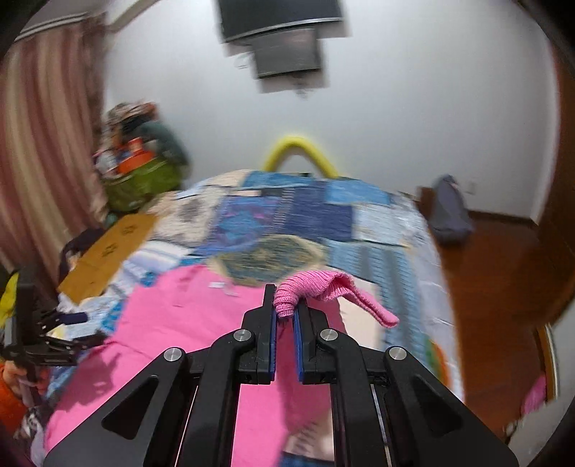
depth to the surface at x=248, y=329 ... 8.5 cm
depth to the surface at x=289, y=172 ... 148.7 cm
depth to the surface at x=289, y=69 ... 99.4 cm
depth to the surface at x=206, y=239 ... 62.8 cm
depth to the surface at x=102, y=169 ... 135.5 cm
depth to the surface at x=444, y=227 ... 98.5 cm
